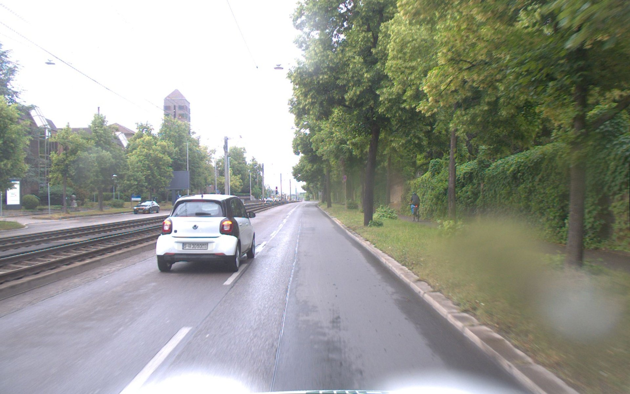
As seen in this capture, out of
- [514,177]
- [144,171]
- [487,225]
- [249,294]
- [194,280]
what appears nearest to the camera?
[249,294]

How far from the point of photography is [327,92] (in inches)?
862

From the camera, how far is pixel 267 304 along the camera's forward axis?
757 centimetres

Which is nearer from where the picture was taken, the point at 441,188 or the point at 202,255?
the point at 202,255

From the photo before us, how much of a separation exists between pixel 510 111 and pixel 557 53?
5.58m

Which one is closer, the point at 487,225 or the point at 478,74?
the point at 478,74

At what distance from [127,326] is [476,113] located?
1157 cm

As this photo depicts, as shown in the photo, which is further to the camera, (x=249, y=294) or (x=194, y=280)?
(x=194, y=280)

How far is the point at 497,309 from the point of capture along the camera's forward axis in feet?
20.9

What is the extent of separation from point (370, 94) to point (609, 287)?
1350 cm

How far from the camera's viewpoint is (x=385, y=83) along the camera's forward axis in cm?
1925

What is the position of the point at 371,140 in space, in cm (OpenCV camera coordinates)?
(247, -243, 2549)

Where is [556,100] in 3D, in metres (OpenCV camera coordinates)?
(4.29, -1.61, 9.64)

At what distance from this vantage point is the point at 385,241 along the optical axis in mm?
15709

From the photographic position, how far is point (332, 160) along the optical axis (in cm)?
4868

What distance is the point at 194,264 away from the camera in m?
9.76

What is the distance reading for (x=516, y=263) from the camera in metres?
9.48

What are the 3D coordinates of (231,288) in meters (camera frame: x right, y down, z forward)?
(-1.49, 1.51, 8.92)

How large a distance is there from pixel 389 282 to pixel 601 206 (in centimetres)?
700

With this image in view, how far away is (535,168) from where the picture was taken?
17000 millimetres

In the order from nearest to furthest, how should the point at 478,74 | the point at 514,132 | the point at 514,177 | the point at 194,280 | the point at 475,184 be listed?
the point at 194,280 < the point at 478,74 < the point at 514,132 < the point at 514,177 < the point at 475,184

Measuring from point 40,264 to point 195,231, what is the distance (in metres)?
5.49

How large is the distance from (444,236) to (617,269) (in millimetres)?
6823
